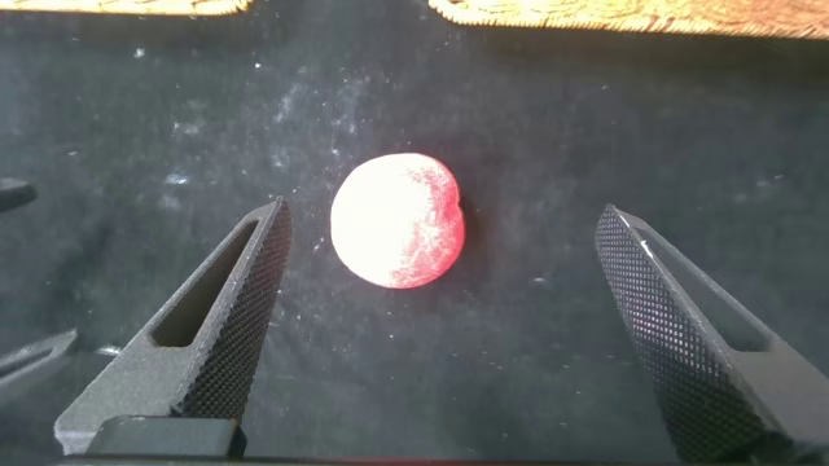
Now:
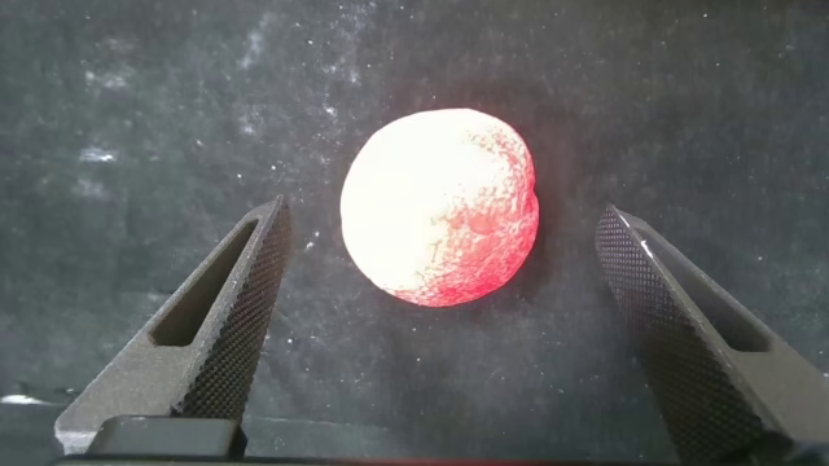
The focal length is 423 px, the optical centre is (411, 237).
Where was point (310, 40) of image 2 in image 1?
[323, 103]
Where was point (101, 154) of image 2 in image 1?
[178, 179]
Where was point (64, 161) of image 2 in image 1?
[154, 183]
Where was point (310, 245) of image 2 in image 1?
[317, 247]
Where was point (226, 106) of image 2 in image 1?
[264, 148]
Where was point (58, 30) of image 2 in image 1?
[159, 95]
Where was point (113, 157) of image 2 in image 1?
[186, 181]
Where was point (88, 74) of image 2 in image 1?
[175, 124]
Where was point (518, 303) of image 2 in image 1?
[466, 296]
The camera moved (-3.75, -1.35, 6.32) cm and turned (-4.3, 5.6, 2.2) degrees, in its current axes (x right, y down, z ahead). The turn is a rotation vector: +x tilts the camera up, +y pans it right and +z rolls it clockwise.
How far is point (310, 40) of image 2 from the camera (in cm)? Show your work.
Match in image 1: (323, 103)
Lens distortion: small
With the camera's turn undone = (323, 103) rotated by (4.3, -5.6, -2.2) degrees = (270, 68)
Shift in x = 270 − 310 = -40 px
Pixels from centre = 270 − 411 = -141 px
Depth = (focal length × move right − pixels from centre × move ahead) ÷ shift = (423 × (-3.75) − (-141) × 6.32) ÷ (-40) = (-1586.25 − (-891.12)) ÷ (-40) = -695.13 ÷ (-40) = 17.4 cm
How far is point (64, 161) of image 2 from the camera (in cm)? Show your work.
Match in image 1: (154, 183)
Lens distortion: small
With the camera's turn undone = (154, 183) rotated by (4.3, -5.6, -2.2) degrees = (87, 157)
Shift in x = 87 − 64 = 23 px
Pixels from centre = 87 − 411 = -324 px
Depth = (focal length × move right − pixels from centre × move ahead) ÷ shift = (423 × (-3.75) − (-324) × 6.32) ÷ 23 = (-1586.25 − (-2047.68)) ÷ 23 = 461.43 ÷ 23 = 20.1 cm
